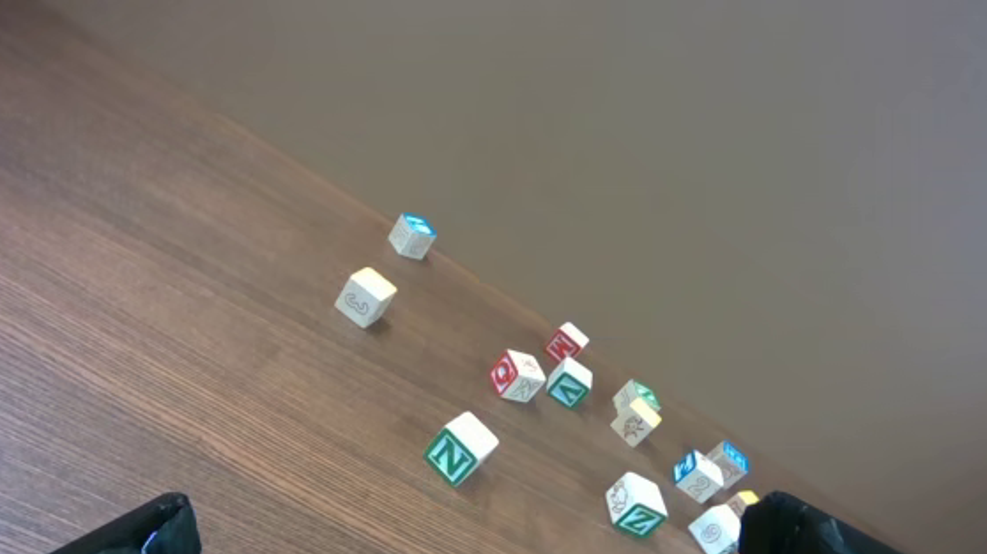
**Question:** How far do the arm's fingertips sit from the small white letter cube at (367, 292)? (in centimeters) No need to be exact. Number only.
**Answer:** 34

**Question:** Is the red-faced cube at (517, 374) left or right of the gripper, and by how much? (in centimeters) No need to be exact. Number only. Count right as positive.
**Answer:** +3

**Question:** How far ahead, along the approach direction, is the red-faced cube at (517, 374) from the gripper fingers? (in centimeters) No need to be exact. Number only.
**Answer:** 32

